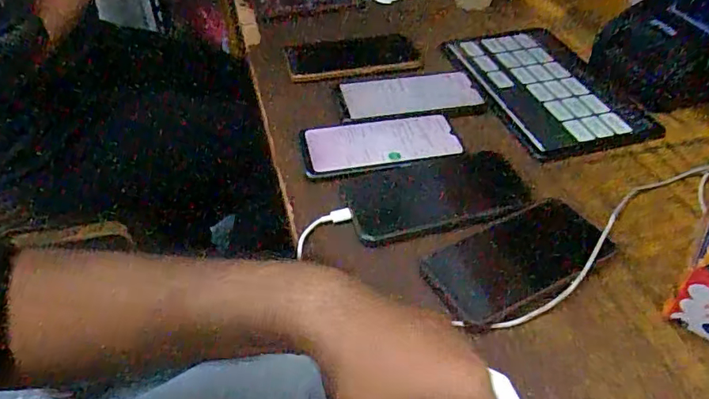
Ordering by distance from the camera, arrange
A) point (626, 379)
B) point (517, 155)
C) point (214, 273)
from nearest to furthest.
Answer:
1. point (214, 273)
2. point (626, 379)
3. point (517, 155)

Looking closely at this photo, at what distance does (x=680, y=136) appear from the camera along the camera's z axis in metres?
0.56

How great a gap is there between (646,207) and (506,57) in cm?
27.1

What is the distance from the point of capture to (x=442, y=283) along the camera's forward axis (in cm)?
40.3

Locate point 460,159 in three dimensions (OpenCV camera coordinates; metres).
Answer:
(0.107, -0.040, 0.509)

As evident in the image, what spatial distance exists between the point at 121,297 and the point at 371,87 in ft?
1.30

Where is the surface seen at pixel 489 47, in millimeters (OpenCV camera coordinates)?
(181, -204, 678)

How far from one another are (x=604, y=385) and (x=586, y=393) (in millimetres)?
16

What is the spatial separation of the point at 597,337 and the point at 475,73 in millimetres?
357

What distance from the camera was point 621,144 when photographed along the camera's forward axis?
552 millimetres

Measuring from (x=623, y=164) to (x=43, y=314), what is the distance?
1.755 feet

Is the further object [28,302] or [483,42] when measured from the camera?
[483,42]

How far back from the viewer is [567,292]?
0.40 metres

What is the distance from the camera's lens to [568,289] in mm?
404

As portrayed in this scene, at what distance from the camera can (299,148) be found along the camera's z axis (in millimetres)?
529

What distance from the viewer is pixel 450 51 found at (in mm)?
664

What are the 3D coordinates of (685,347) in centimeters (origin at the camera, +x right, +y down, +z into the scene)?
(25.2, 11.2, 38.7)

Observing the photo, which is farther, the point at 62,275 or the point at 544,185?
the point at 544,185

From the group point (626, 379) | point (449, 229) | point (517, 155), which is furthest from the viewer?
point (517, 155)

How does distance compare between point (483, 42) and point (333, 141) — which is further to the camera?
point (483, 42)

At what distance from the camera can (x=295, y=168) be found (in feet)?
1.64

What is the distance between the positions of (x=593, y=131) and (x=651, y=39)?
15.1 cm

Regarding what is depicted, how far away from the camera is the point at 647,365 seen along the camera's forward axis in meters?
0.38
